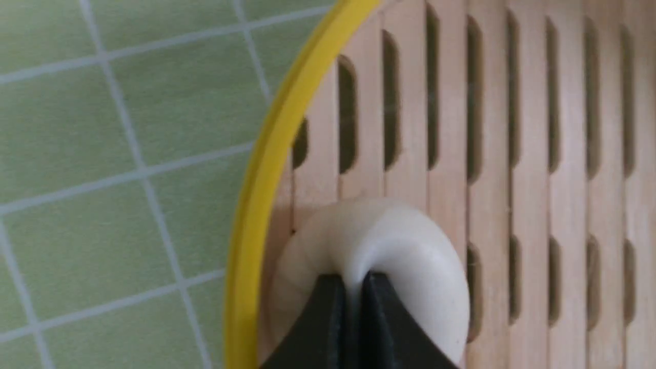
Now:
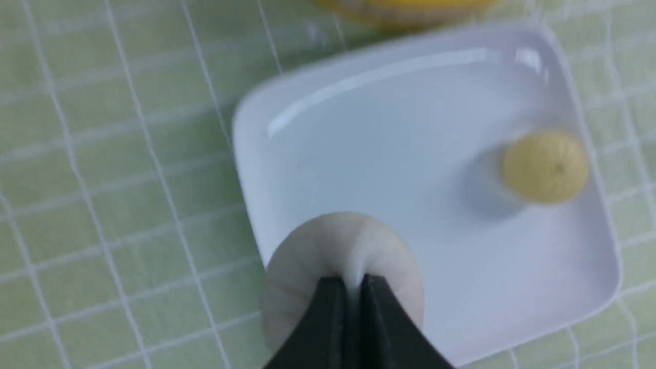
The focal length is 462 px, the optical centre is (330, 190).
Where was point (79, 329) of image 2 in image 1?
out of view
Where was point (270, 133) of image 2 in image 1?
out of view
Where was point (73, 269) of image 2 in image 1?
out of view
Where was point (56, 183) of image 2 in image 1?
out of view
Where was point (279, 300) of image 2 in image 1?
moved
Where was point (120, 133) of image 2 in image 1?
out of view
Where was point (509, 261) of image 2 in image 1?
out of view
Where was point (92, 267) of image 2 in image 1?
out of view
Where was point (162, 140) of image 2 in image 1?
out of view
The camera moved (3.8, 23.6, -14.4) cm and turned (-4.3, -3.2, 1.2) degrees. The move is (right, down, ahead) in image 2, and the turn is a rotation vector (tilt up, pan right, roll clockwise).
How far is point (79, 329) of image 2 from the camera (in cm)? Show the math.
Match in image 1: out of view, so can't triangulate
Estimated depth ≈ 30.5 cm
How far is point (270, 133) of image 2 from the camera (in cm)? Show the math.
Match in image 1: out of view, so can't triangulate
Estimated depth ≈ 31.5 cm
